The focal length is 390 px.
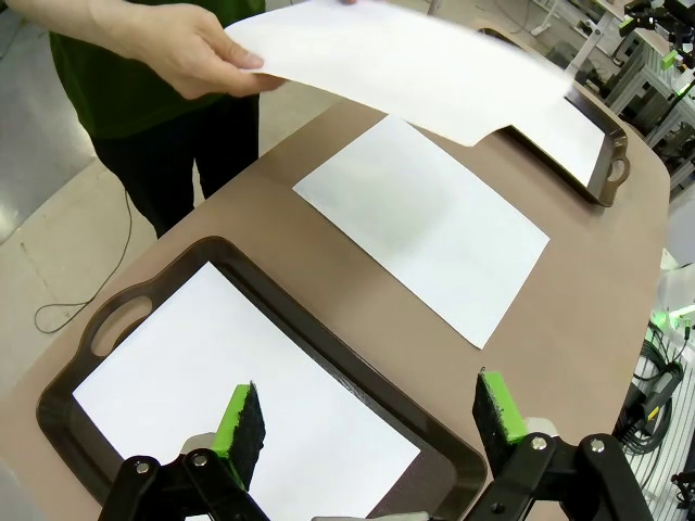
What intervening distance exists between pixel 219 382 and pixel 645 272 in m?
0.676

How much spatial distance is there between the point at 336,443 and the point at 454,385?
0.472 feet

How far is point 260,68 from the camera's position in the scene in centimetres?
26.3

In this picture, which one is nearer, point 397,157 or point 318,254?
point 318,254

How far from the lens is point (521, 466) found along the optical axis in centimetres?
8.2

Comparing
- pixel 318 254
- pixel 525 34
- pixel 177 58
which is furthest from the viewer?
pixel 525 34

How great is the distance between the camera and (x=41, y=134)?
1.401 metres

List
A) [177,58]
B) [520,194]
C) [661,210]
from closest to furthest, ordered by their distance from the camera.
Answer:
[177,58]
[520,194]
[661,210]

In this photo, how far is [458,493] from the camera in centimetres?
34.7

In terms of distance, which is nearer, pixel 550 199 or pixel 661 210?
pixel 550 199

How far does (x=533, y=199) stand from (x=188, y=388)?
1.726 feet

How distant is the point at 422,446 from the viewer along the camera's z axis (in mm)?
366

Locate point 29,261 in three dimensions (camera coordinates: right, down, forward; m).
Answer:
(-1.237, -0.018, 1.173)

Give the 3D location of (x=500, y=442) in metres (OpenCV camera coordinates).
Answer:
(0.045, 0.053, 0.103)

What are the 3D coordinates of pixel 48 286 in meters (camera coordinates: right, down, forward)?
(-1.109, 0.076, 1.156)

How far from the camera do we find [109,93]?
440 millimetres

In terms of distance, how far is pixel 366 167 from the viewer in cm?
50.3

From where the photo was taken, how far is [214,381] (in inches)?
14.04

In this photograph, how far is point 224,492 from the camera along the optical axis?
0.080 metres

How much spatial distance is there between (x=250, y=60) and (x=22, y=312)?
1.440 m

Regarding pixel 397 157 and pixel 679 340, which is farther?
pixel 679 340

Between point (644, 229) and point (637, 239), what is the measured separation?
0.146ft

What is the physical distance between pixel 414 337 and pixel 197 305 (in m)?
0.234
